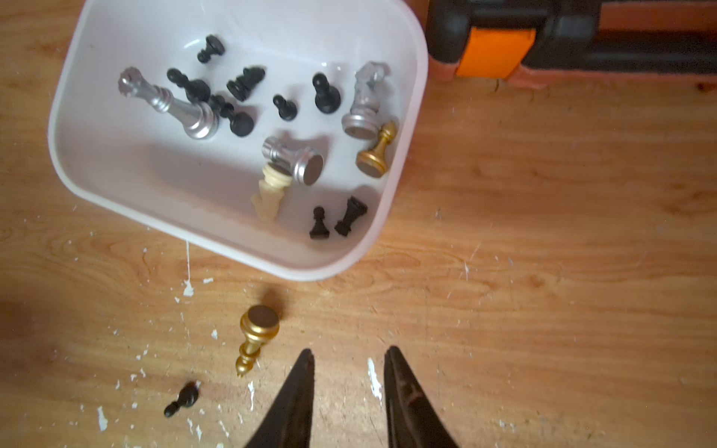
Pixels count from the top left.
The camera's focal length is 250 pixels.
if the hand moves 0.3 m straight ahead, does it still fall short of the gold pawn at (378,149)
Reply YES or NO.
NO.
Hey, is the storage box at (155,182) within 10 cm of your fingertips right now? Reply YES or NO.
NO.
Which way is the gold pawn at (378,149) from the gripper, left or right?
With the gripper as reference, the gold pawn at (378,149) sits to the right.
